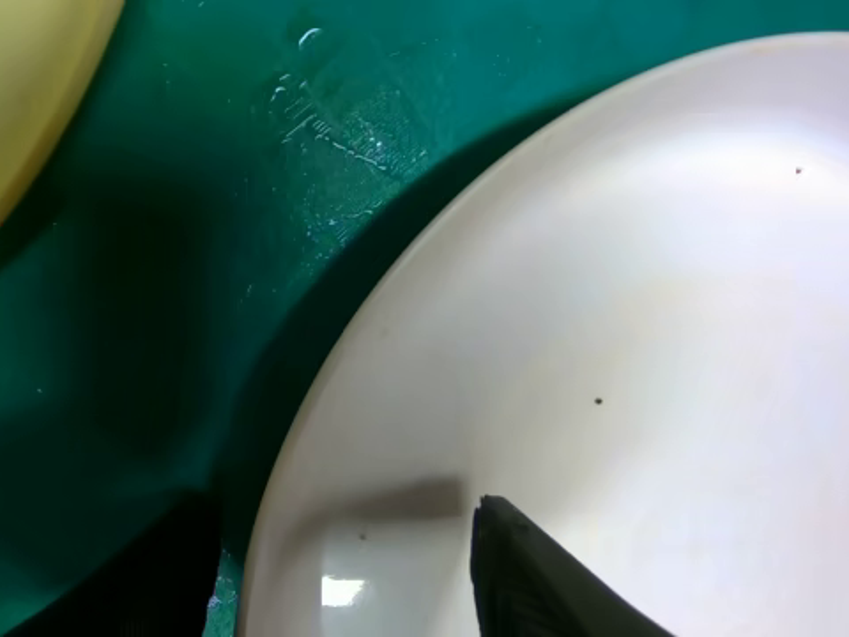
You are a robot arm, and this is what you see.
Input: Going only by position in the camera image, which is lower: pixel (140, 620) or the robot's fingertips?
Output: pixel (140, 620)
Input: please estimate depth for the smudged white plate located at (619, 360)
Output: 0.104 metres
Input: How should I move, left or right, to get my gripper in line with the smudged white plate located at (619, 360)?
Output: right
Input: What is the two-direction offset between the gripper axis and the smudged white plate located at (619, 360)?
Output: 0.051 metres to the right, 0.020 metres up
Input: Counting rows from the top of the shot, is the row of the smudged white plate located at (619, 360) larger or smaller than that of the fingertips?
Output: smaller
